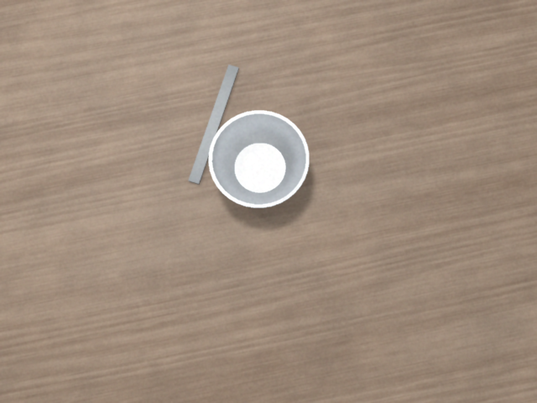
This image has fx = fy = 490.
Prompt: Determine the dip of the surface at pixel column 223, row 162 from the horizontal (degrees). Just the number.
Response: 54

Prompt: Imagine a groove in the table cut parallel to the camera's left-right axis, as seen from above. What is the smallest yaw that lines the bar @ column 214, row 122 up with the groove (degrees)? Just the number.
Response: 73

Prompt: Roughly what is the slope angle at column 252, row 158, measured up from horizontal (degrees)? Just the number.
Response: 0

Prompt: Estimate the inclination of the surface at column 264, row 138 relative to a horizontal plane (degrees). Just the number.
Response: 42

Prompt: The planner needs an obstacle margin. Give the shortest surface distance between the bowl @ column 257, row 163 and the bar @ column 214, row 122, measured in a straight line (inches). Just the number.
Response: 1

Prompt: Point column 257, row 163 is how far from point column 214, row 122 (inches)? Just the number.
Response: 3

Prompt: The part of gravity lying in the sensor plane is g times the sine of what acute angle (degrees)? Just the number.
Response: 11

